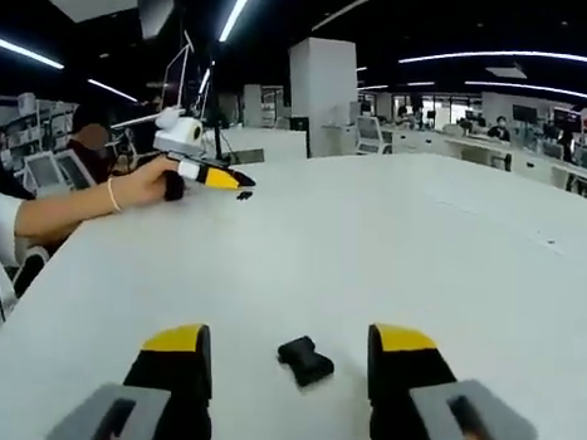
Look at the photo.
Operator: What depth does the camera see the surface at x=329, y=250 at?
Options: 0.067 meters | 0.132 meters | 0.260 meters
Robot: 0.260 meters
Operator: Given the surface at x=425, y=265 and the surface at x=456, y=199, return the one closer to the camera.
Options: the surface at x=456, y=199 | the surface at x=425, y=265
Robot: the surface at x=425, y=265
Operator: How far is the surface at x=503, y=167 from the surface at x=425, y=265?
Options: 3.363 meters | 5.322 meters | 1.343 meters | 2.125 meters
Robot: 3.363 meters
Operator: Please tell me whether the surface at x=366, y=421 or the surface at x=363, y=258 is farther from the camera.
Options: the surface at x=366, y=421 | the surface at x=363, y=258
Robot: the surface at x=363, y=258
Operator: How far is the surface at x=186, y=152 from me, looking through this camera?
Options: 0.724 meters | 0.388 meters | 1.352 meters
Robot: 0.388 meters
